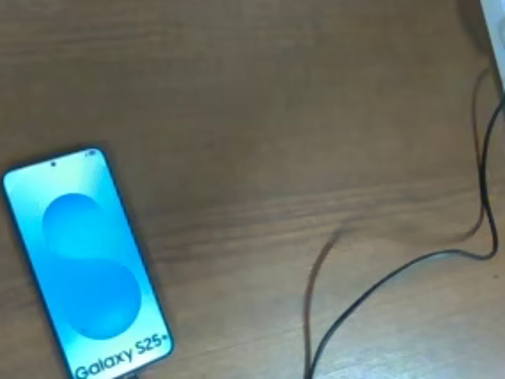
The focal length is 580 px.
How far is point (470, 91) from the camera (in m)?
0.59
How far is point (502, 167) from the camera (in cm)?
59.1
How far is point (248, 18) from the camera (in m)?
0.50
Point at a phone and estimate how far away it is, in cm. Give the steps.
Position in the image: (61, 192)
Edges: (48, 159), (127, 373)
Apparent span = sqrt((127 - 48)^2 + (373 - 159)^2) = 228 px
True span ≈ 15.8 cm
Distance = focal length * true span / apparent span = 580 * 15.8 / 228 = 40.2 cm
